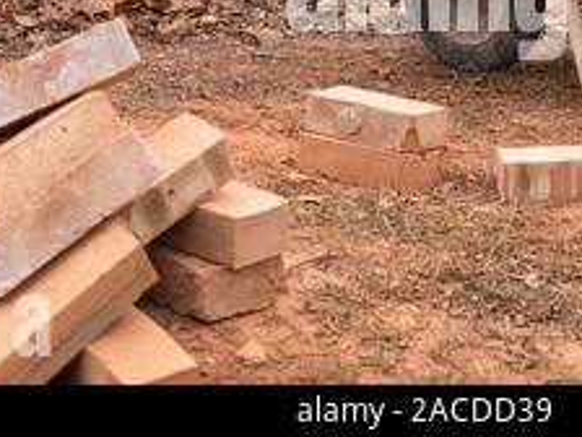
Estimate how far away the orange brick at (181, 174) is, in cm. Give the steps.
Edges: (123, 220), (224, 133)
Actual span ≈ 27.5 cm
Span in pixels = √((224 - 123)² + (220 - 133)²) = 133 px
Focal length ≈ 1480 px
Depth = focal length × actual span / span in pixels = 1480 × 27.5 / 133 = 306.0 cm
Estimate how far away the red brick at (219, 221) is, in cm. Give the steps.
Edges: (160, 240), (287, 239)
Actual span ≈ 26.6 cm
Span in pixels = √((287 - 160)² + (240 - 239)²) = 127 px
Depth = focal length × actual span / span in pixels = 1480 × 26.6 / 127 = 310.0 cm
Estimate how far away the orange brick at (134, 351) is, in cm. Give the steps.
Edges: (74, 364), (197, 364)
Actual span ≈ 22.4 cm
Span in pixels = 197 - 74 = 123 px
Depth = focal length × actual span / span in pixels = 1480 × 22.4 / 123 = 269.5 cm
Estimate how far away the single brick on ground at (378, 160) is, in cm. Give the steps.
Edges: (295, 154), (441, 172)
Actual span ≈ 40.1 cm
Span in pixels = √((441 - 295)² + (172 - 154)²) = 147 px
Depth = focal length × actual span / span in pixels = 1480 × 40.1 / 147 = 403.7 cm
